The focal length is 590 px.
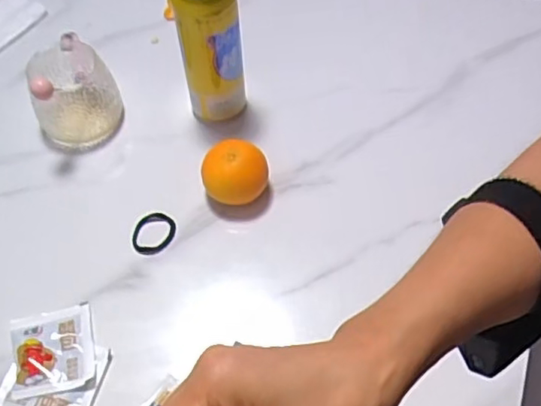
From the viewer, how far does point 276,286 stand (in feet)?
1.92

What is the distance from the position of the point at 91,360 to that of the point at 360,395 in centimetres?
36.2

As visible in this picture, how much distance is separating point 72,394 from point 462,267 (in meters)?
0.38

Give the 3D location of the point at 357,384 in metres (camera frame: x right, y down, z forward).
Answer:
(0.037, 0.078, 0.248)

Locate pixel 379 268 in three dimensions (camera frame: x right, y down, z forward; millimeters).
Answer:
(110, 67, 596)

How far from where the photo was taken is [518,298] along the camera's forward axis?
0.29m

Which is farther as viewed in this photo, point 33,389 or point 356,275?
point 356,275

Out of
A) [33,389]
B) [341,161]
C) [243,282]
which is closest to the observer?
[33,389]

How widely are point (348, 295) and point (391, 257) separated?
0.193 ft

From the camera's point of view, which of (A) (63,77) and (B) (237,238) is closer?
(B) (237,238)

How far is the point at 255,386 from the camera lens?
0.24 m

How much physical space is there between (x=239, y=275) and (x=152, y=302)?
91 millimetres

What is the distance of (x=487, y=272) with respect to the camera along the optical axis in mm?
284

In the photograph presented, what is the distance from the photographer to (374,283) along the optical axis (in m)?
0.59

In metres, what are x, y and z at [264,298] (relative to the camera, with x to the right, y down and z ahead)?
(-0.006, 0.095, 0.581)

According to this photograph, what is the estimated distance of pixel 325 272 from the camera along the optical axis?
594mm

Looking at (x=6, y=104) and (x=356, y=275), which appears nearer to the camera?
(x=356, y=275)

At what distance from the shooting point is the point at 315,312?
582mm

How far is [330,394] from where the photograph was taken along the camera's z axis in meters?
0.24

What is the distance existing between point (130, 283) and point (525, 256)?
40.3 centimetres

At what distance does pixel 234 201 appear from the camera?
24.54 inches

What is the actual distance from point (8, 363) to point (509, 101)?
0.64 m

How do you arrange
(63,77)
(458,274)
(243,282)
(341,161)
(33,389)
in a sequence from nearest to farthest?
(458,274) → (33,389) → (243,282) → (341,161) → (63,77)
